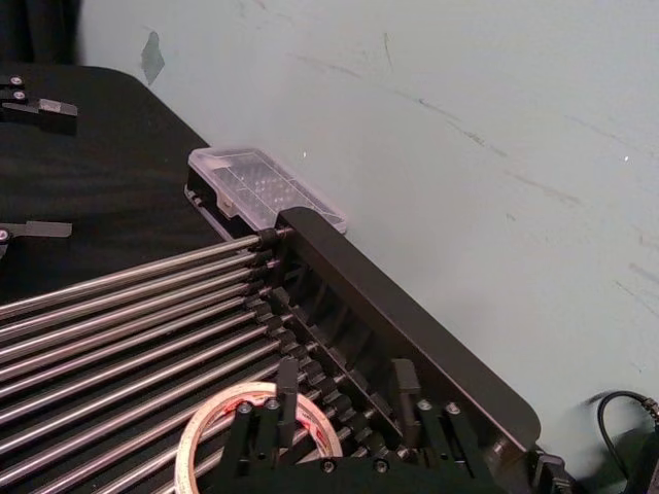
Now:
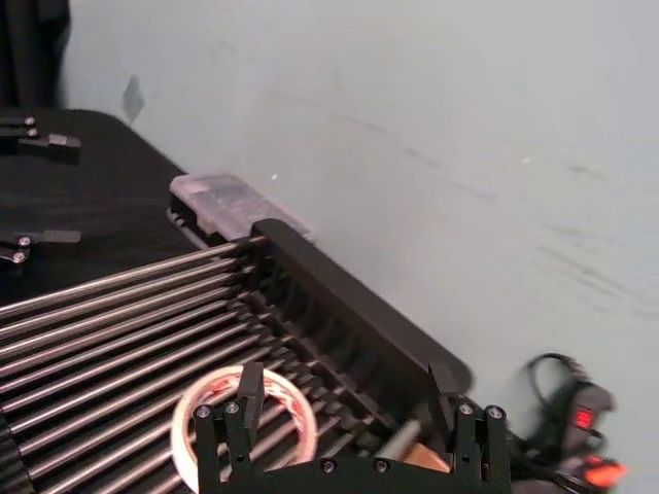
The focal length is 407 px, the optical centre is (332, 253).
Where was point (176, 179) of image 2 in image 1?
[195, 152]
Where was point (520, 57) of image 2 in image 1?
[636, 21]
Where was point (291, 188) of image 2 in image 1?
[322, 169]
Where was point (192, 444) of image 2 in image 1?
[197, 477]
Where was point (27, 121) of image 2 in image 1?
[14, 81]
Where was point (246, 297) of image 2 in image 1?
[268, 294]
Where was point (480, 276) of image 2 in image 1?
[543, 291]
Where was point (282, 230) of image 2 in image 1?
[312, 221]
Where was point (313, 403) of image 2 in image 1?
[339, 430]
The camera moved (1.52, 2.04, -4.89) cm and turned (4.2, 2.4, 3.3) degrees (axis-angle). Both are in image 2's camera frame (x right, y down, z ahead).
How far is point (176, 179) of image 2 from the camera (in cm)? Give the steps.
Same point in image 1: (195, 152)
Lens distortion: small
With the camera's turn undone = (195, 152) rotated by (-4.2, -2.4, -3.3) degrees = (173, 190)
Disparity in y = 190 - 179 = 11 px
Pixels from centre = 190 - 253 = -63 px
Depth = (focal length * move down - pixels from centre * move ahead) / disparity = (407 * 2.04 - (-63) * (-4.89)) / 11 = (830.28 - 308.07) / 11 = 522.21 / 11 = 47.5 cm
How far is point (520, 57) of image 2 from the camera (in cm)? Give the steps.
Same point in image 1: (636, 21)
Lens distortion: small
With the camera's turn undone = (636, 21) rotated by (-4.2, -2.4, -3.3) degrees = (587, 50)
Disparity in x = 587 - 520 = 67 px
Pixels from centre = 587 - 332 = 255 px
Depth = (focal length * move right - pixels from centre * move ahead) / disparity = (407 * 1.52 - 255 * (-4.89)) / 67 = (618.64 - (-1246.95)) / 67 = 1865.59 / 67 = 27.8 cm
